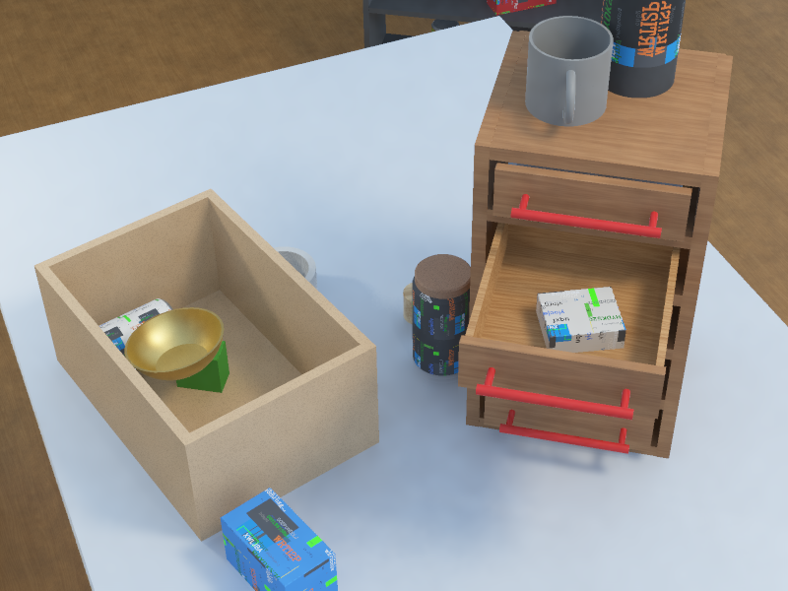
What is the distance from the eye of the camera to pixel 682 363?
164.0 cm

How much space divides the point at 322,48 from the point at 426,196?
1789mm

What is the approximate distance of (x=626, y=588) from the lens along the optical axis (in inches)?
63.32

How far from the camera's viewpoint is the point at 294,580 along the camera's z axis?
1.53 meters

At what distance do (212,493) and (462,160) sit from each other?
799 millimetres

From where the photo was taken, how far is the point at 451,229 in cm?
208.8

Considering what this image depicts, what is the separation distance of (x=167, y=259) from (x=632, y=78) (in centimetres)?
69.3

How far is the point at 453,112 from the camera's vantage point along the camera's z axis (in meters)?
2.31

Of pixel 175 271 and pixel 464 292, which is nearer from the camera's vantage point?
pixel 464 292

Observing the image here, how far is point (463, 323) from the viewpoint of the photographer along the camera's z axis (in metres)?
1.80

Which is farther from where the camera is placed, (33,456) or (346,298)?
(33,456)

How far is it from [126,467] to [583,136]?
0.70 metres

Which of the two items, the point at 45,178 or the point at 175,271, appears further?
the point at 45,178

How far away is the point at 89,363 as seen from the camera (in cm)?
175.7

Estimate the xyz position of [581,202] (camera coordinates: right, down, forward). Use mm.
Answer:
(201, -99, 1504)

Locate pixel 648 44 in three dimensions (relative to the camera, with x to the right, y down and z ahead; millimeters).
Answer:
(274, -270, 1516)

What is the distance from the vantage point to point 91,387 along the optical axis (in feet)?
5.91
